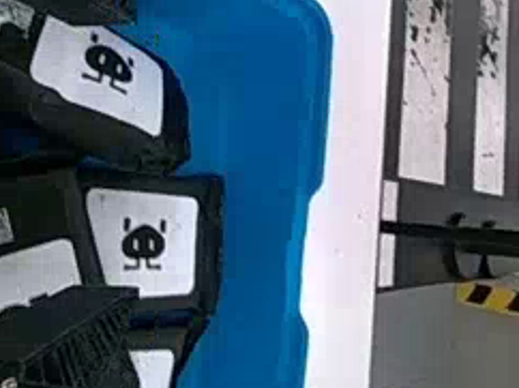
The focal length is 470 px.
Say which is more distant from the camera: the blue bin or the white label at x=106, y=76.
a) the white label
b) the blue bin
b
